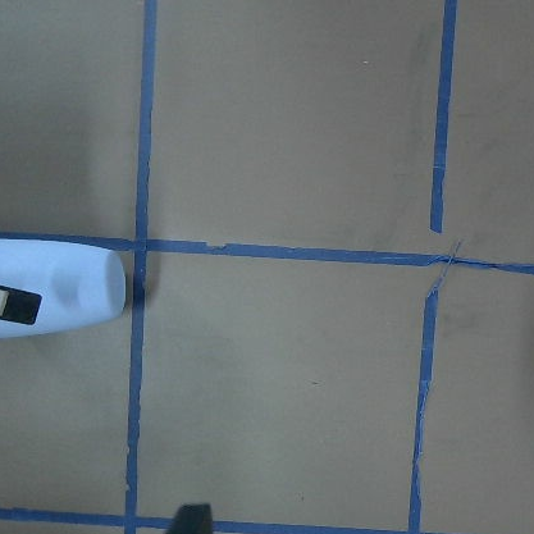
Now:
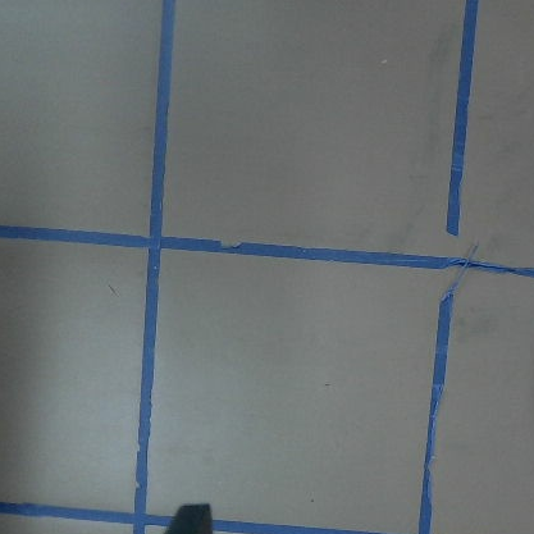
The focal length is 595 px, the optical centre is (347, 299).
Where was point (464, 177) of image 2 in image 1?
[446, 175]
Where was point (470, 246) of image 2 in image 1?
[454, 243]
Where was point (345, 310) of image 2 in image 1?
[331, 309]
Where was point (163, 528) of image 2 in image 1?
[155, 529]
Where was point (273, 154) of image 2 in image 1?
[257, 155]
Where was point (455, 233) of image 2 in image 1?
[438, 231]
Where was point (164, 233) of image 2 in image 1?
[150, 236]
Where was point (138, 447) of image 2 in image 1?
[128, 449]
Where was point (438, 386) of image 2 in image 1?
[425, 382]
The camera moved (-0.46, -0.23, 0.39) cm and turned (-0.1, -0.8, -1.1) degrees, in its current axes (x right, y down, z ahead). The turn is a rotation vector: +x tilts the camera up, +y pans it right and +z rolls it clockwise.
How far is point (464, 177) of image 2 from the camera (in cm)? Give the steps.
Same point in image 1: (446, 175)
Lens distortion: small
Without the rotation = (446, 175) rotated by (0.1, 0.8, 1.1) degrees = (457, 176)
Parallax in x = 457 - 464 = -7 px, too small to triangulate
Depth: about 48.4 cm
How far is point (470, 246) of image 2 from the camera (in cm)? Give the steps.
Same point in image 1: (454, 243)
Lens distortion: small
Without the rotation = (454, 243) rotated by (0.1, 0.8, 1.1) degrees = (464, 244)
Parallax in x = 464 - 470 = -6 px, too small to triangulate
Depth: about 48.8 cm
